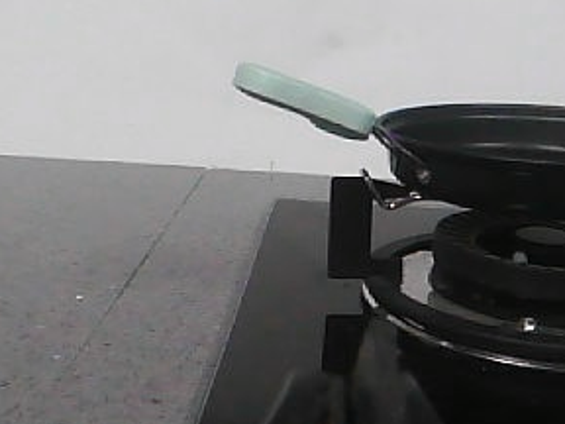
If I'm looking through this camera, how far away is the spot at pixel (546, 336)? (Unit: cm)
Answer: Around 40.3 cm.
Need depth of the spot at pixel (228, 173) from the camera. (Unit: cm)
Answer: Maybe 73.4 cm.
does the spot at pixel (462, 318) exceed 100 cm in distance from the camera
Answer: no
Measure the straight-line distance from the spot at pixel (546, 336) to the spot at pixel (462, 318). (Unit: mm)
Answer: Roughly 37 mm.
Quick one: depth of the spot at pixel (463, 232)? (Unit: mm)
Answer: Depth: 452 mm.
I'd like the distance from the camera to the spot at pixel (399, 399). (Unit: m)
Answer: Roughly 0.110 m.
